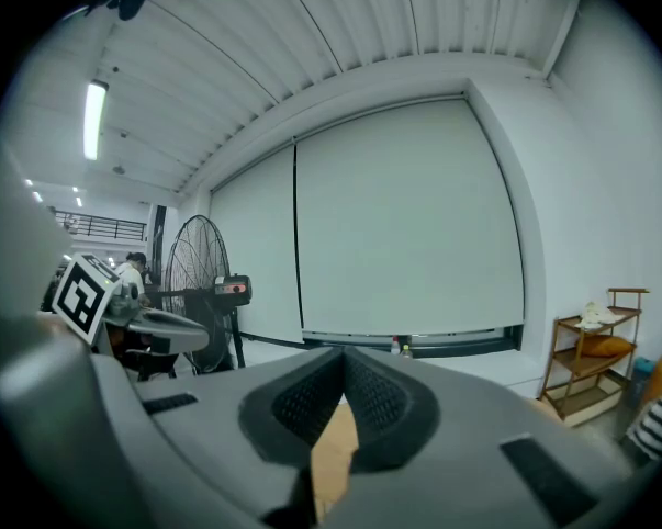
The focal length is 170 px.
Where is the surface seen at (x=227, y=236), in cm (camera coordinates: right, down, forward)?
(-135.4, -36.8, 199.9)

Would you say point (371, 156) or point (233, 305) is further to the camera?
point (371, 156)

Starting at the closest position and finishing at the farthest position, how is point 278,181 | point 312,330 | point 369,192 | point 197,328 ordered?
point 197,328 < point 369,192 < point 312,330 < point 278,181

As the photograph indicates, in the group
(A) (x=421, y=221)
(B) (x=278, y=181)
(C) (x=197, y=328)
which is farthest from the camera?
(B) (x=278, y=181)

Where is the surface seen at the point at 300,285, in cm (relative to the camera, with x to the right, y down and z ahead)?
(-26.9, 18.7, 143.7)

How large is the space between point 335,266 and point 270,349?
1156mm

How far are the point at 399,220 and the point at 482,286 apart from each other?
734 mm

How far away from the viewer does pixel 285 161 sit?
160.3 centimetres

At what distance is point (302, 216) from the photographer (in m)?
1.459

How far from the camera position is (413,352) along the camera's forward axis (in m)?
1.136

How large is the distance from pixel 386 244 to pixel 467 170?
823 mm

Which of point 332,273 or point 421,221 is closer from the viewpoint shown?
point 421,221

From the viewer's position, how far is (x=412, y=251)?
3.465ft

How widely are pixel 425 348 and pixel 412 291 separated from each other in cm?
54.1

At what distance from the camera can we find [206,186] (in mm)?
2197

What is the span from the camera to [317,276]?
1.365m

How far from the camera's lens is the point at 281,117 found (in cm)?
138.6

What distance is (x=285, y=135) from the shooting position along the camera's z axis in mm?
1527

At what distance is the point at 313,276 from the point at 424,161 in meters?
1.257

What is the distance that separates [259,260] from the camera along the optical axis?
1.684 meters

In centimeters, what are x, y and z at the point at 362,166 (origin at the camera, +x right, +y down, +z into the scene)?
(25.2, -80.5, 123.2)

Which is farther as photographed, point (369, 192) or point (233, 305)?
point (369, 192)
